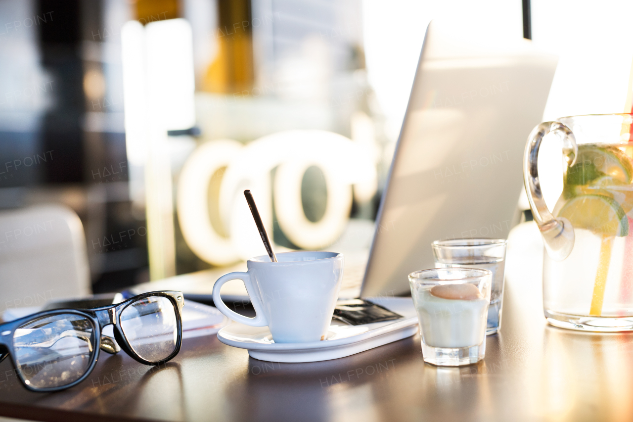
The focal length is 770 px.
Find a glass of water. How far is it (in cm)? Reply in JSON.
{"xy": [476, 259], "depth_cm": 58.6}
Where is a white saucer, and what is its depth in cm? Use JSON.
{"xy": [334, 341], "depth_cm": 52.5}
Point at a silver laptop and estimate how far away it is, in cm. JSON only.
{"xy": [458, 151], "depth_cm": 70.9}
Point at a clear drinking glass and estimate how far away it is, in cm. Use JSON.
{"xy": [452, 313], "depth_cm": 50.8}
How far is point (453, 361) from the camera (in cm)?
51.1
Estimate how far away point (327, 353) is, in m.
0.535
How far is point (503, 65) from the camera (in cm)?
71.3
